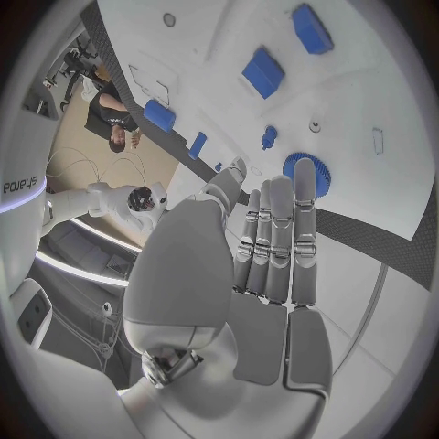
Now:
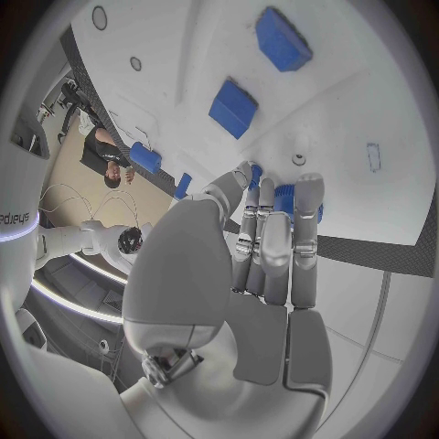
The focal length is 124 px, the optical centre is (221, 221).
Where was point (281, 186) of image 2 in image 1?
[294, 153]
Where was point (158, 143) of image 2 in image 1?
[175, 101]
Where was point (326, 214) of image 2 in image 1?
[332, 187]
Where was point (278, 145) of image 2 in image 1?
[297, 113]
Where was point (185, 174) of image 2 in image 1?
[200, 133]
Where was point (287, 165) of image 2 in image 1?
[304, 131]
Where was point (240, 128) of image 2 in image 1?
[269, 89]
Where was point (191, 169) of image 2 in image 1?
[208, 129]
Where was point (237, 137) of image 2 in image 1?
[264, 97]
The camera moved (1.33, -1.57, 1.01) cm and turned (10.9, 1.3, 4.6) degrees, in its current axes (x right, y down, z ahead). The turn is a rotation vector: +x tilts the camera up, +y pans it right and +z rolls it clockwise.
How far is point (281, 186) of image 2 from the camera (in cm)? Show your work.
In image 1: (294, 153)
Lens distortion: too large to triangulate
Estimated depth ≈ 12.3 cm
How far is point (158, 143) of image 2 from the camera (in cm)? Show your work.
In image 1: (175, 101)
Lens distortion: too large to triangulate
Estimated depth ≈ 16.6 cm
